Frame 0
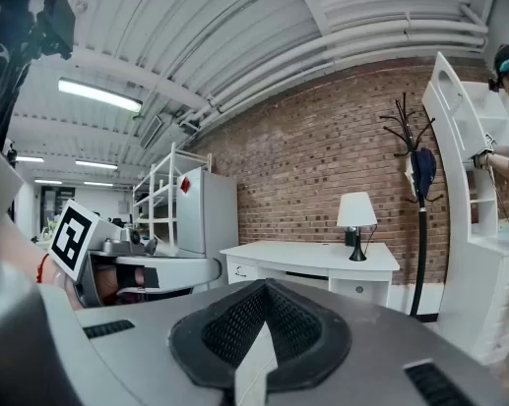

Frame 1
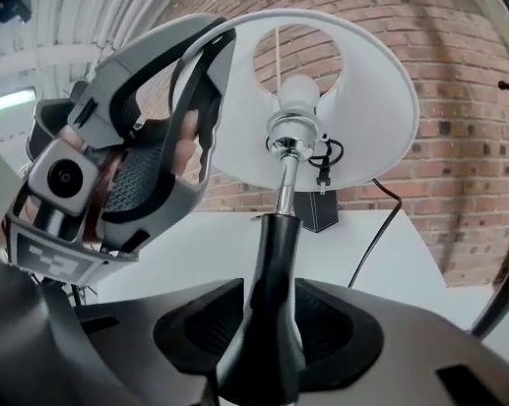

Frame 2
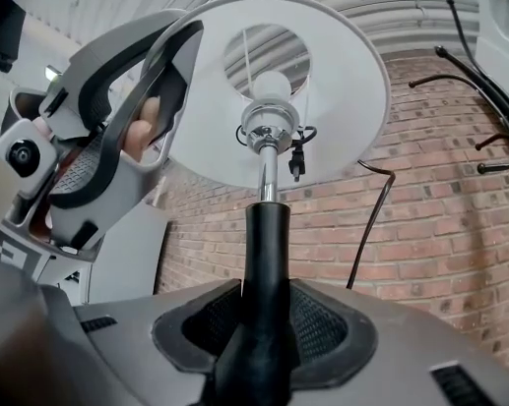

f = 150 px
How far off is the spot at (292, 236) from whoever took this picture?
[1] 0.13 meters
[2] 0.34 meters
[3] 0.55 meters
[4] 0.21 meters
3
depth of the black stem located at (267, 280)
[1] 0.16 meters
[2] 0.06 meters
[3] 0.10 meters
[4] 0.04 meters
3
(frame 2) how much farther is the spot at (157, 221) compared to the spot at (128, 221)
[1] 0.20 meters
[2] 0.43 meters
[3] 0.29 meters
1
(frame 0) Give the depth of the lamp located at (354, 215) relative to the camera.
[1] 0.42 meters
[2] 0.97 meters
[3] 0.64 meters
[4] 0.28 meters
3
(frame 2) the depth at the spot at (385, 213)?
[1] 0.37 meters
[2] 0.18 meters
1
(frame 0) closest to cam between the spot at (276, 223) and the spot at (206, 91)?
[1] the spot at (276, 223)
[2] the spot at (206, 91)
1
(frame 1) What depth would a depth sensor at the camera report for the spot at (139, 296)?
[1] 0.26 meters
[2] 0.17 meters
1
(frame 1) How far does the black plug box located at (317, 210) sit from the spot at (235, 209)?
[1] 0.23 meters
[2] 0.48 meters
2
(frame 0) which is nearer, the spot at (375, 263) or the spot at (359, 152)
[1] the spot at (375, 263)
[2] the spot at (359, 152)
1
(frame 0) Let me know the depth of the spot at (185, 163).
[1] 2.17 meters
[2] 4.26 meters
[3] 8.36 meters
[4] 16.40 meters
1
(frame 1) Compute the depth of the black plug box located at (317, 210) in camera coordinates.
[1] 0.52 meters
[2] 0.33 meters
2
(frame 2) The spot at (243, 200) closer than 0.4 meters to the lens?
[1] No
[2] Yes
1
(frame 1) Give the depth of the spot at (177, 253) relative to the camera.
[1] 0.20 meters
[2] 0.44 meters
2
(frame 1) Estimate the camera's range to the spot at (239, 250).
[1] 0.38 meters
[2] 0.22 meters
1
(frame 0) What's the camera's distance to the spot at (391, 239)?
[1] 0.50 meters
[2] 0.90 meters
2
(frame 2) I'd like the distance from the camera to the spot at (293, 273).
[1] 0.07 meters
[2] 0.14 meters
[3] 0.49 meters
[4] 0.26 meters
3
